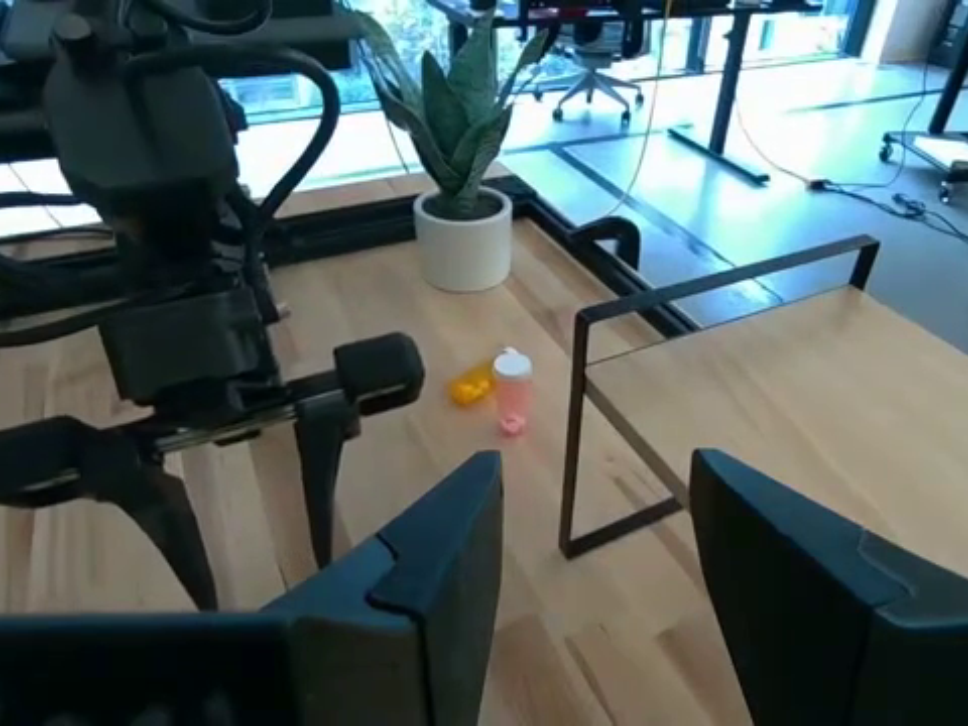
Input: In the left-right direction, how far is the pink bottle from the fingers? Round it.
Output: 3 cm to the left.
Input: Teleop check — nudging the hand 50 cm forward, would it still be short of the pink bottle? Reply YES or NO.
Output: NO.
